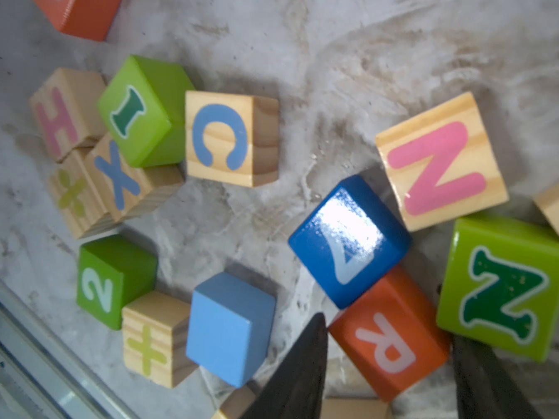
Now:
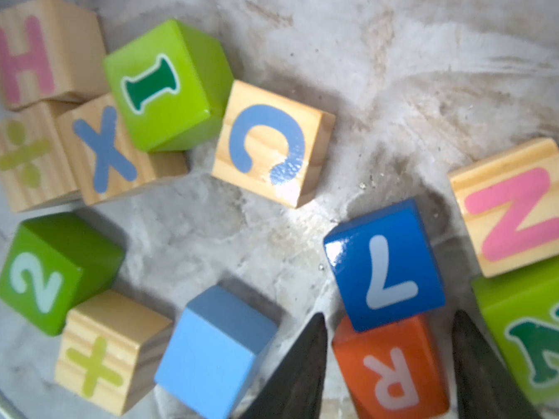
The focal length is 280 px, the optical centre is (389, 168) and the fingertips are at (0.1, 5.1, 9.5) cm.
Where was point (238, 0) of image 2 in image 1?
[187, 26]
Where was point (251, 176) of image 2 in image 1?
[215, 168]
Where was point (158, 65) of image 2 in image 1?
[129, 95]
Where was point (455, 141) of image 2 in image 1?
[382, 91]
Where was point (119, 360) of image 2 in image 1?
[160, 342]
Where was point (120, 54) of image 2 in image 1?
[105, 95]
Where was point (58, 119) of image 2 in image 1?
[85, 160]
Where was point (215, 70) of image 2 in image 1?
[177, 88]
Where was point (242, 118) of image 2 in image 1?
[197, 121]
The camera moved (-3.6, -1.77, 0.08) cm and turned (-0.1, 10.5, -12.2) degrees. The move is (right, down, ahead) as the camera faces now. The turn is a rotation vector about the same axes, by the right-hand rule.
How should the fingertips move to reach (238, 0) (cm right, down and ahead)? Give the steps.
In image 1: (187, 26)
Lens distortion: small
Without the rotation = (187, 26) rotated by (0.1, -10.5, 12.2) degrees = (140, -49)
Shift in x = 140 - 238 = -98 px
Pixels from centre = 140 - 389 = -249 px
Depth = (focal length × move right - pixels from centre × move ahead) / shift = (280 × (-3.6) - (-249) × 0.08) / (-98) = (-1008 - (-19.92)) / (-98) = -988.08 / (-98) = 10.1 cm
Right of the camera ≈ -5.5 cm
Down from the camera ≈ -5.6 cm
Offset = (right, down, depth) - fingertips = (-5.5, -5.6, 10.1) - (0.1, 5.1, 9.5) = (-5.6, -10.7, 0.6) cm
If I closed now, would that point be between the fingertips? no
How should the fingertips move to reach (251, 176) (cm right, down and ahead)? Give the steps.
In image 1: (215, 168)
Lens distortion: small
Without the rotation = (215, 168) rotated by (0.1, -10.5, 12.2) degrees = (139, 119)
Shift in x = 139 - 251 = -112 px
Pixels from centre = 139 - 389 = -250 px
Depth = (focal length × move right - pixels from centre × move ahead) / shift = (280 × (-3.6) - (-250) × 0.08) / (-112) = (-1008 - (-20)) / (-112) = -988 / (-112) = 8.8 cm
Right of the camera = (x - centre x) × depth / focal length = (251 - 389) × 8.8 / 280 = -4.3 cm
Down from the camera = (y - centre y) × depth / focal length = (176 - 168) × 8.8 / 280 = 0.3 cm
Offset = (right, down, depth) - fingertips = (-4.3, 0.3, 8.8) - (0.1, 5.1, 9.5) = (-4.4, -4.8, -0.7) cm
If I closed now, would that point be between the fingertips? no
